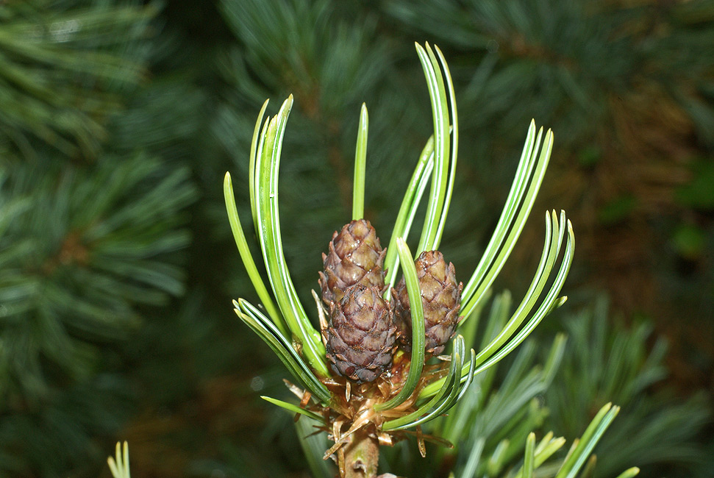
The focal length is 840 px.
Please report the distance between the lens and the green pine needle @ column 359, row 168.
160 millimetres

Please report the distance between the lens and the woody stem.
154 millimetres

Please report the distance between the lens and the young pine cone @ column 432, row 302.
144 millimetres

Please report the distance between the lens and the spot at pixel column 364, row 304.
139 millimetres

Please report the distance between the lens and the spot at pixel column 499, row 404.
199 millimetres

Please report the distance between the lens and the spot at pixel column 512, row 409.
193 millimetres

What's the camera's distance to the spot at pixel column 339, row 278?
148 millimetres

